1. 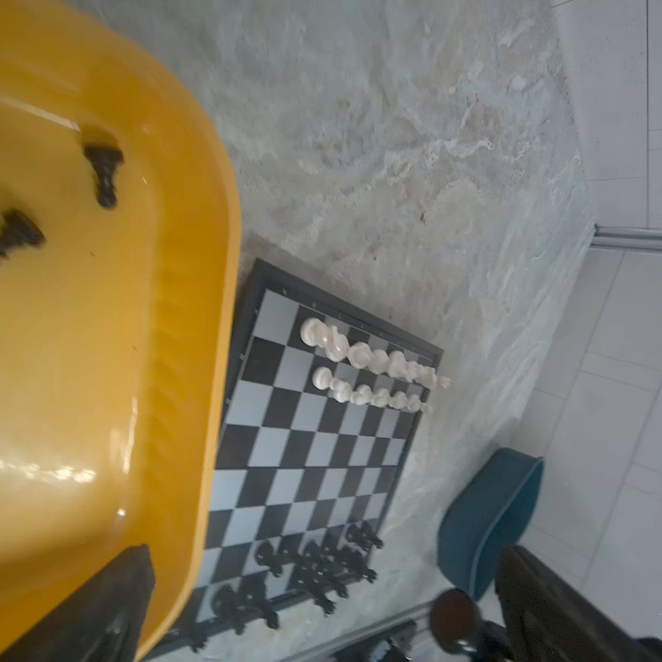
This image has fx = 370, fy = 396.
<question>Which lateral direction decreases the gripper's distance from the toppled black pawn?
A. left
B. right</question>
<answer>A</answer>
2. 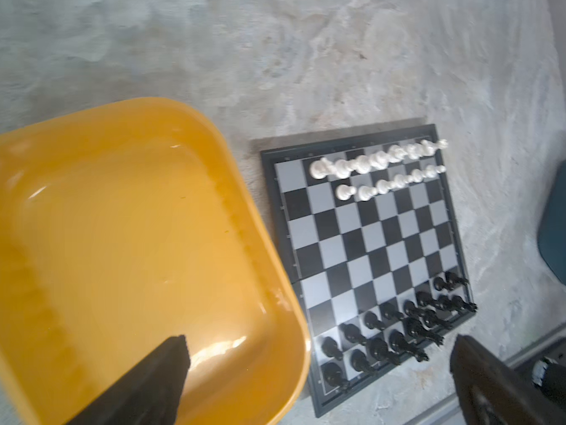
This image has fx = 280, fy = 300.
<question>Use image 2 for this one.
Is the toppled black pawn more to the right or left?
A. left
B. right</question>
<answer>B</answer>
